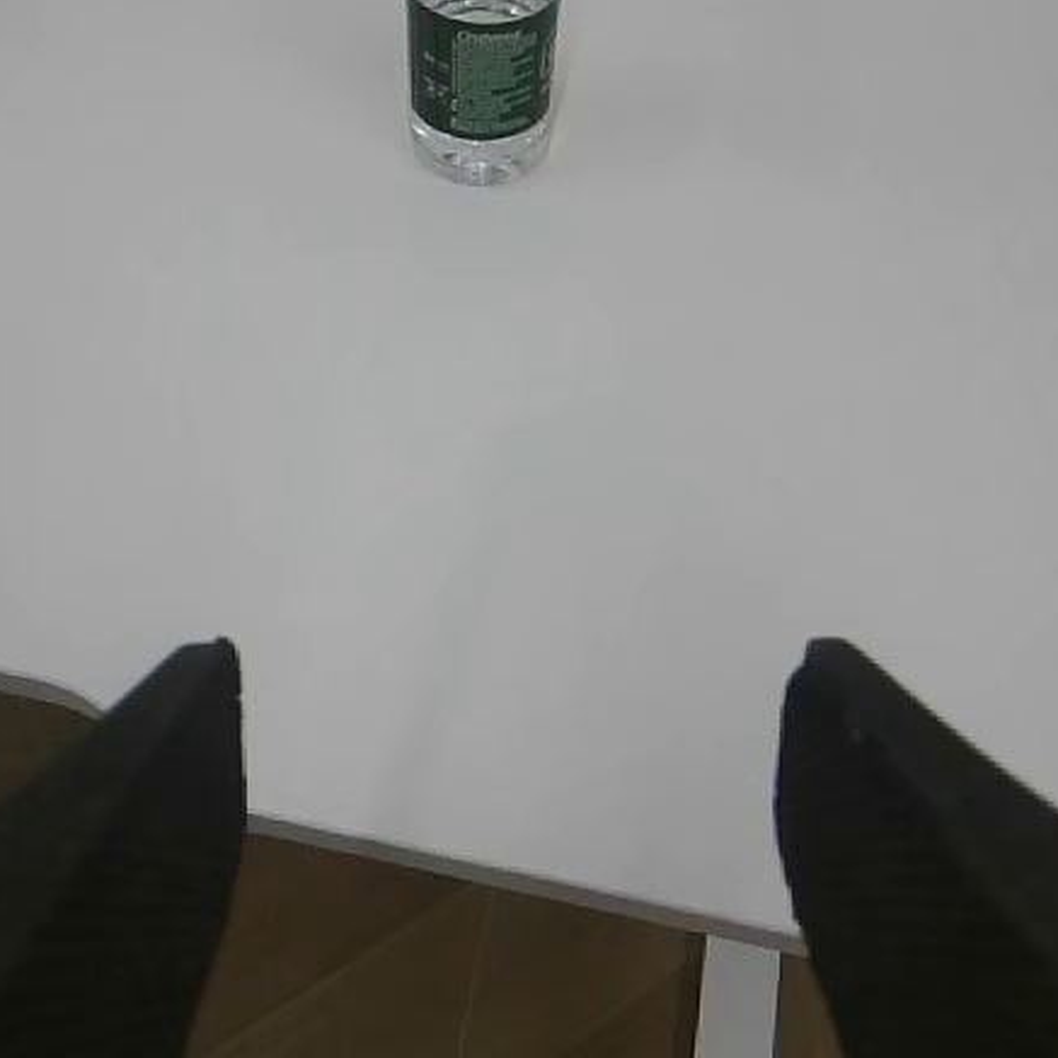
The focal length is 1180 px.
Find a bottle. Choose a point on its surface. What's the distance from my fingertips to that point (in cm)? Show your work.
Where the fingertips would meet: pixel (504, 682), depth ≈ 12.1 cm
Bottle: pixel (483, 54), depth ≈ 44.3 cm
Ahead = object depth − fingertip depth = 44.3 − 12.1 = 32.2 cm
Right of the fingertips ≈ -1.1 cm
Down from the fingertips ≈ -16.6 cm
Straight-line distance = √(ahead² + right² + down²) = √(32.2² + (-1.1)² + (-16.6)²) = 36.2 cm
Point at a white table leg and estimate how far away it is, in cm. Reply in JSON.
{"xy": [734, 998], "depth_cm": 85.7}
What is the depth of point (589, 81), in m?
0.54
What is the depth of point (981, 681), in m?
0.37
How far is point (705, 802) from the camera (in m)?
0.35
